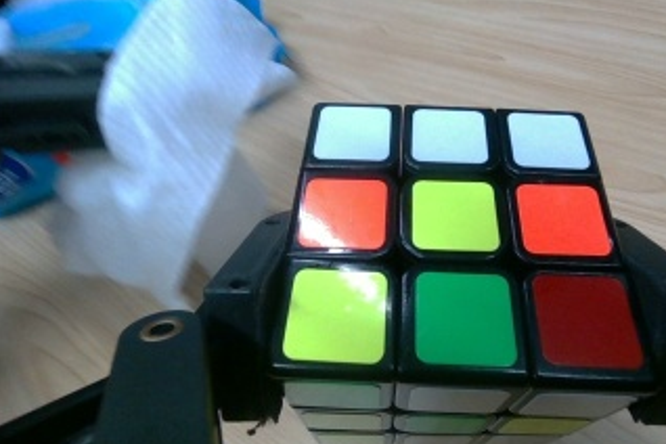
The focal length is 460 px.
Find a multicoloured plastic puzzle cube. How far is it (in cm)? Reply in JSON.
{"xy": [459, 336], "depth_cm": 5.9}
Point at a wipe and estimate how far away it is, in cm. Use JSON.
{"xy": [170, 120], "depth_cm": 13.8}
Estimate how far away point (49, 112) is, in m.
0.139
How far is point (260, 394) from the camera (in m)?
0.063
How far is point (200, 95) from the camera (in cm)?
14.2
